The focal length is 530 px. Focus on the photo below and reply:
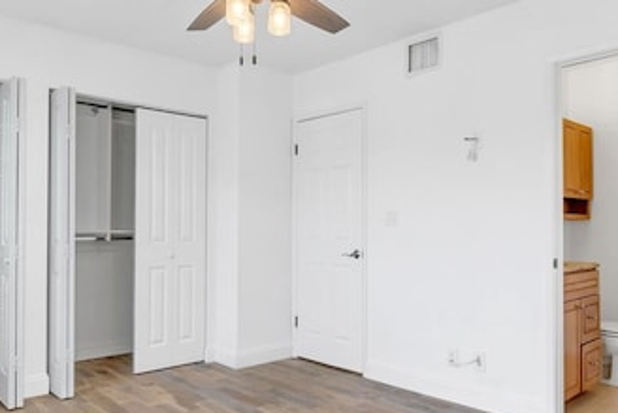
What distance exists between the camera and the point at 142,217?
14.6 feet

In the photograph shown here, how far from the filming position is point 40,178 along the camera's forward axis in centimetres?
387

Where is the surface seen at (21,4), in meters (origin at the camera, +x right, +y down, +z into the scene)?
(-1.84, -1.29, 3.56)

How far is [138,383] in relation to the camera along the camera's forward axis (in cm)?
409

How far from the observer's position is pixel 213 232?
15.7ft

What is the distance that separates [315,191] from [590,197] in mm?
2481

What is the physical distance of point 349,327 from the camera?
14.3 ft

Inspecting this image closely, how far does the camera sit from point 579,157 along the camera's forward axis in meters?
4.41

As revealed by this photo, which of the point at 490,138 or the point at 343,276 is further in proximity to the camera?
the point at 343,276

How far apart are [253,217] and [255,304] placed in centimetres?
76

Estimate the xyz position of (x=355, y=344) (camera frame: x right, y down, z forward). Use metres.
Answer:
(0.39, 1.13, 4.29)

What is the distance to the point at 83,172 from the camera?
4955 mm

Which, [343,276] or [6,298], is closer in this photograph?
[6,298]

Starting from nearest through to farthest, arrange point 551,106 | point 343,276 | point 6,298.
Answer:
point 551,106 → point 6,298 → point 343,276

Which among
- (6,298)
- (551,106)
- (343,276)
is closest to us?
(551,106)

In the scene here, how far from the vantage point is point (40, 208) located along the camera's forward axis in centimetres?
387

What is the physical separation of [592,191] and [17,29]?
482 centimetres

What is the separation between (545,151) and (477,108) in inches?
22.8

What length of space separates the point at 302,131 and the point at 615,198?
9.47ft

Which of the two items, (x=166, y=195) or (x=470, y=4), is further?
(x=166, y=195)

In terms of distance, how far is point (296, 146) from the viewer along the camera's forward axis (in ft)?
16.1

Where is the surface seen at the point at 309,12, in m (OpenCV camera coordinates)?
(0.01, -0.93, 2.58)

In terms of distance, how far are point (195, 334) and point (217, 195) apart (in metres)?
1.24
